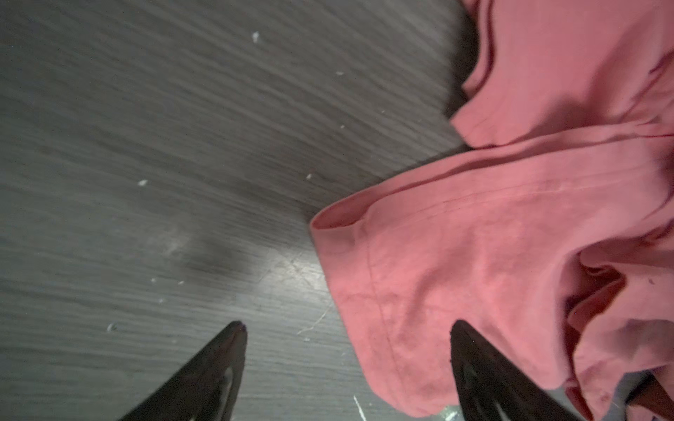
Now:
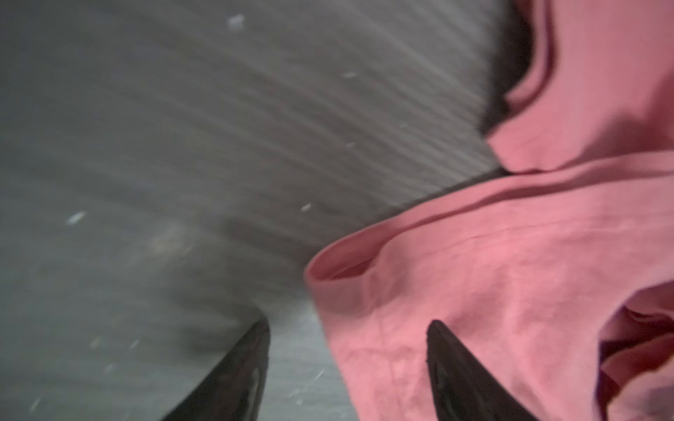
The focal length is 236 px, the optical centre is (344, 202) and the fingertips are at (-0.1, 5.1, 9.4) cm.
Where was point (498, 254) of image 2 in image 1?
[466, 216]
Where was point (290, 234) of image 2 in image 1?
[297, 198]
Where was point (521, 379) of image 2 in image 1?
[491, 322]
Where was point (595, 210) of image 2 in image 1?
[540, 176]
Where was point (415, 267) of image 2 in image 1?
[397, 226]
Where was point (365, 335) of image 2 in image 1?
[359, 282]
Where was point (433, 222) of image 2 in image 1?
[410, 189]
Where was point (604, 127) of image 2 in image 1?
[549, 109]
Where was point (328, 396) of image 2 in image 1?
[330, 335]
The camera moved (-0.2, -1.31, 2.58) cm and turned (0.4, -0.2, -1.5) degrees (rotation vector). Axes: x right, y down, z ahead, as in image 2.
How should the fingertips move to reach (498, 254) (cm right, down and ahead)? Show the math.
Match in image 1: (466, 216)
Lens distortion: small
Corrected for the turn = (466, 216) rotated by (-0.4, 0.2, 1.5) degrees = (467, 221)
Disparity in y = 221 − 254 = -33 px
Pixels from centre = 221 − 202 = 19 px
Depth = (focal length × move down − pixels from centre × move ahead) / disparity = (236 × (-1.31) − 19 × 2.58) / (-33) = (-309.16 − 49.02) / (-33) = -358.18 / (-33) = 10.9 cm
Right of the camera = (x − centre x) × depth / focal length = (498 − 344) × 10.9 / 236 = 7.1 cm
Down from the camera = (y − centre y) × depth / focal length = (254 − 202) × 10.9 / 236 = 2.4 cm
From the fingertips = (right, down, depth) − fingertips = (7.1, 2.4, 10.9) − (-0.1, 5.1, 9.4) = (7.2, -2.7, 1.5) cm
Would the fingertips close on that exact spot? no
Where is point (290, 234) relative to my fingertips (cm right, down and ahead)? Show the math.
Match in image 1: (297, 198)
Lens distortion: small
Corrected for the turn = (297, 198) rotated by (-0.4, 0.2, 1.5) degrees = (298, 198)
Disparity in y = 198 − 234 = -36 px
Pixels from centre = 198 − 202 = -4 px
Depth = (focal length × move down − pixels from centre × move ahead) / disparity = (236 × (-1.31) − (-4) × 2.58) / (-36) = (-309.16 − (-10.32)) / (-36) = -298.84 / (-36) = 8.3 cm
Right of the camera = (x − centre x) × depth / focal length = (290 − 344) × 8.3 / 236 = -1.9 cm
Down from the camera = (y − centre y) × depth / focal length = (234 − 202) × 8.3 / 236 = 1.1 cm
From the fingertips = (right, down, depth) − fingertips = (-1.9, 1.1, 8.3) − (-0.1, 5.1, 9.4) = (-1.8, -4.0, -1.1) cm
Would the fingertips close on that exact spot? no
